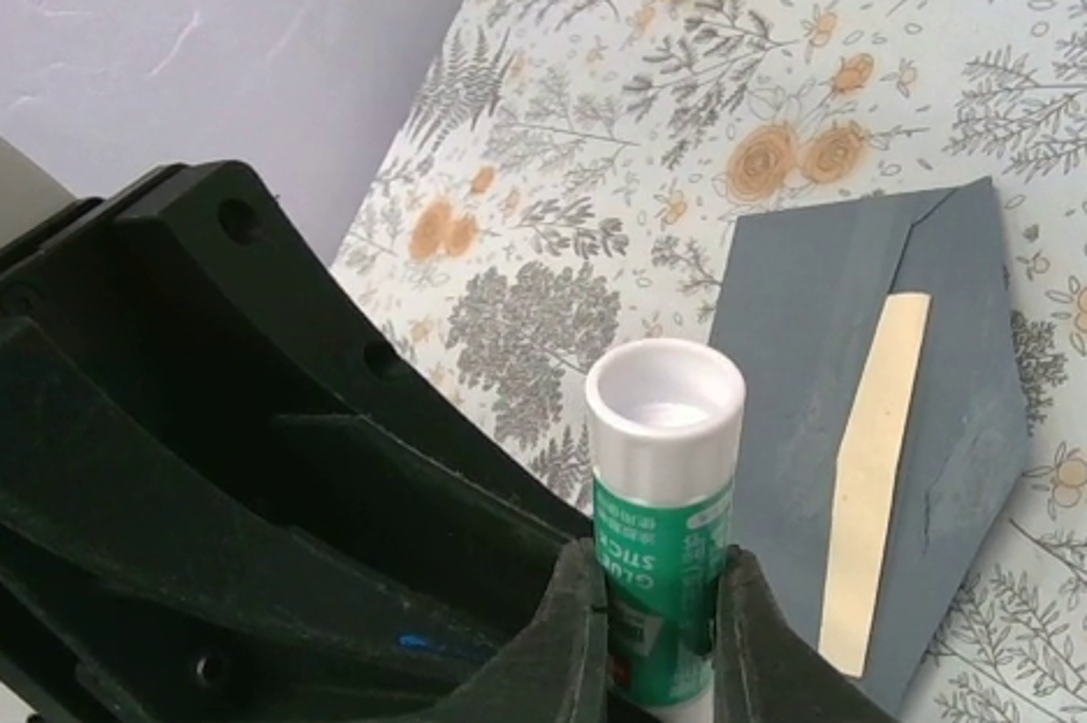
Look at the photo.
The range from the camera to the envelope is 38.6 centimetres.
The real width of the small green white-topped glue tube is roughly 1.8 centimetres.
